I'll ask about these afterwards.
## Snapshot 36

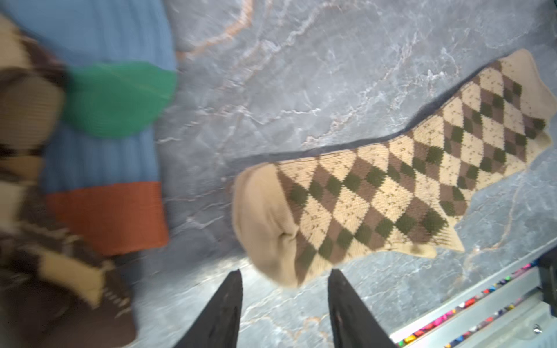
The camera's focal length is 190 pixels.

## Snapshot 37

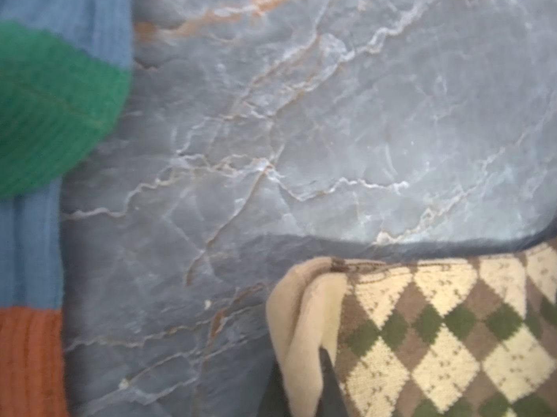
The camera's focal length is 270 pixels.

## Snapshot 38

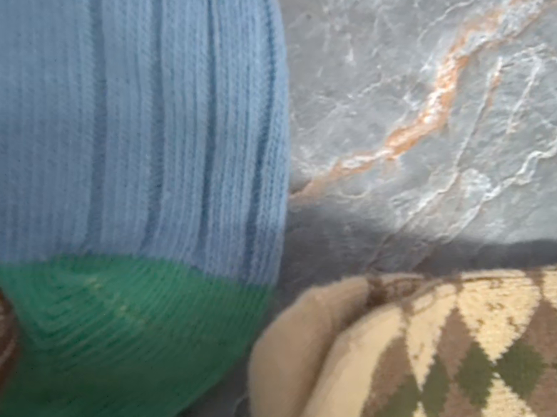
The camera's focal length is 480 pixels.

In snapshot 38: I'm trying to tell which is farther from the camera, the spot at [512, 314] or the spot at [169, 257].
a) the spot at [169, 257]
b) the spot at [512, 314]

b)

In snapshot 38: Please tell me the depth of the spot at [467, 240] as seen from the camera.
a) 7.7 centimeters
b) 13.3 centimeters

b)

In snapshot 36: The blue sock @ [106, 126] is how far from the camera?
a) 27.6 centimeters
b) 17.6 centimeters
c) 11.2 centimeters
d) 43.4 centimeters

c)

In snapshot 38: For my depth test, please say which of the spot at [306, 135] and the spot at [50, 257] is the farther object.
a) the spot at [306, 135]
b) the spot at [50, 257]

a)

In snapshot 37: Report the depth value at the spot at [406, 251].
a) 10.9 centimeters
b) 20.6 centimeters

a)

